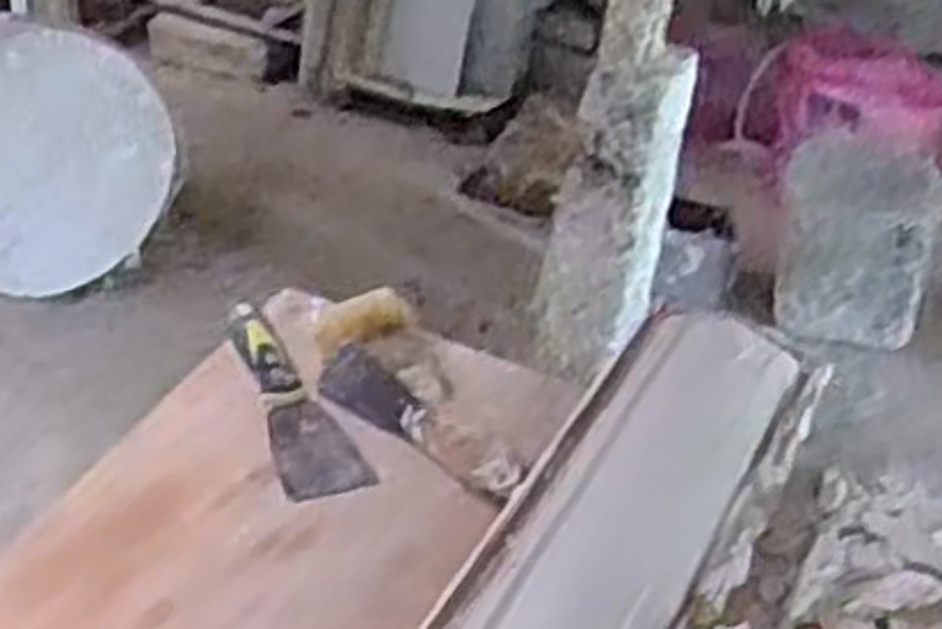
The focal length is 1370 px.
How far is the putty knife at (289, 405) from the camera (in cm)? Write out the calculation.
Opposite edges: (233, 306), (361, 489)
Physical size parallel to the image plane ≈ 14.7 cm
Size in pixels = √((361 - 233)² + (489 - 306)²) = 223 px
Distance = focal length × physical size / size in pixels = 1370 × 14.7 / 223 = 90.3 cm
